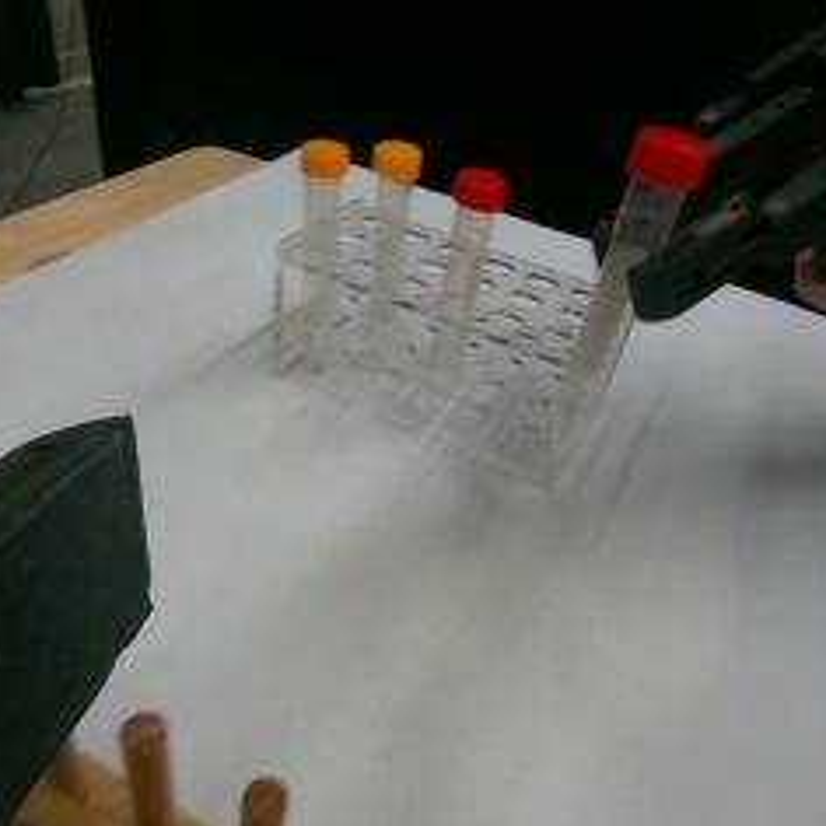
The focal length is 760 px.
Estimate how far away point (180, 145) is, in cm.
150.7
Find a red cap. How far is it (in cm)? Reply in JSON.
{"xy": [666, 162], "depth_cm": 21.1}
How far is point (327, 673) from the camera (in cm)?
26.6
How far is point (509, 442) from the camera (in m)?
0.360
